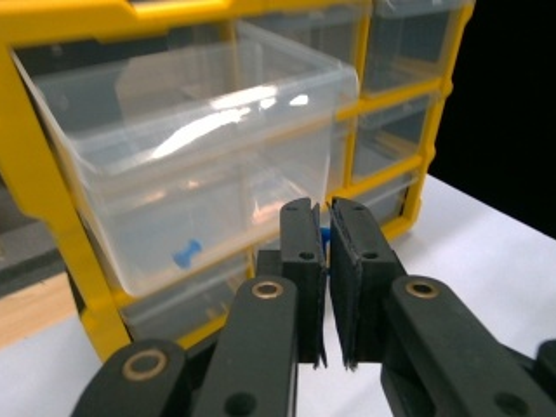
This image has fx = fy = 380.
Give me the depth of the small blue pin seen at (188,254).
6.9 inches
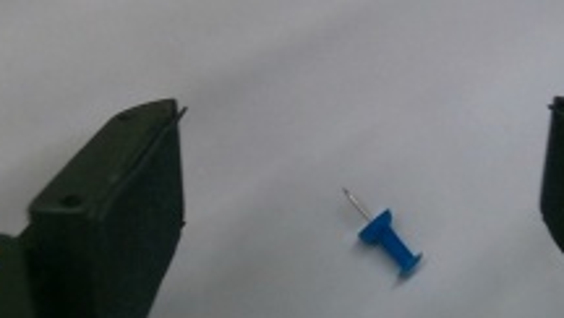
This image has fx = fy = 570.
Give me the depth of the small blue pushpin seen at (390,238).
5.0 inches
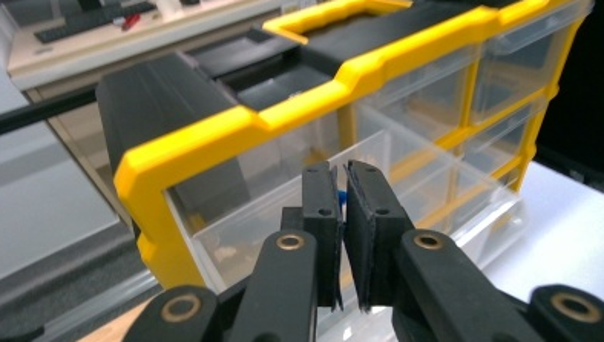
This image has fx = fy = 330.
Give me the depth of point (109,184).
54.0 inches
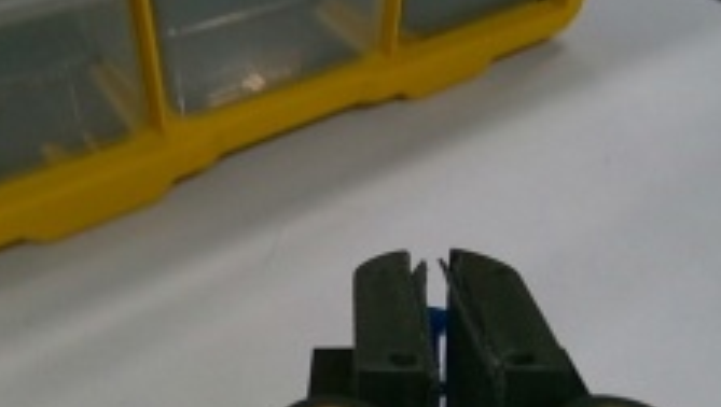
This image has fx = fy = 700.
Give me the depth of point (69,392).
9.0 inches
